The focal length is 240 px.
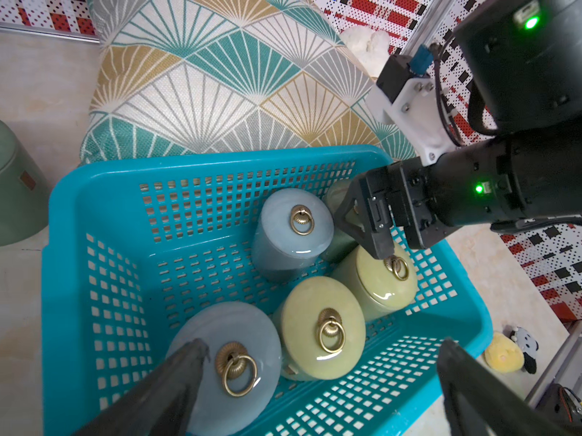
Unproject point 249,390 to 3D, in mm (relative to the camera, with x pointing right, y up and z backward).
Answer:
(-27, -109, -169)

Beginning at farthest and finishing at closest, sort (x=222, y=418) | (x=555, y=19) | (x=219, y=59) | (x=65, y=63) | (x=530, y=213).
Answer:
(x=65, y=63) → (x=219, y=59) → (x=222, y=418) → (x=530, y=213) → (x=555, y=19)

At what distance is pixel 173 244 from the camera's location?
0.960 ft

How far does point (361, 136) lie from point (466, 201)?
198 mm

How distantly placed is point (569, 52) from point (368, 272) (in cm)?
20.3

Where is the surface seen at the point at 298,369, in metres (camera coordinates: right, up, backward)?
(0.007, -0.114, -0.199)

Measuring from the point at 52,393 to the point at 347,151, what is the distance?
311mm

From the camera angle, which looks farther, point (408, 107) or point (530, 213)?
point (408, 107)

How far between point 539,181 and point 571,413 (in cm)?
43.0

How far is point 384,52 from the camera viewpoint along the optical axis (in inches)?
20.12

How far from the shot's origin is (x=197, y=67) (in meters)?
0.235

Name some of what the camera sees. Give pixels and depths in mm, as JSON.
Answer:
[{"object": "basket", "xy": [211, 160], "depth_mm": 242}]

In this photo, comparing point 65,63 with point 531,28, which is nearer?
point 531,28

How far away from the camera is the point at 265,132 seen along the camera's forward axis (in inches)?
10.48

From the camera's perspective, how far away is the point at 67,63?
0.382 m

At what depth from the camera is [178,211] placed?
26.3cm

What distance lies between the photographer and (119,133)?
0.211 m

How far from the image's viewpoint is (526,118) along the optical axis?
10.5 cm
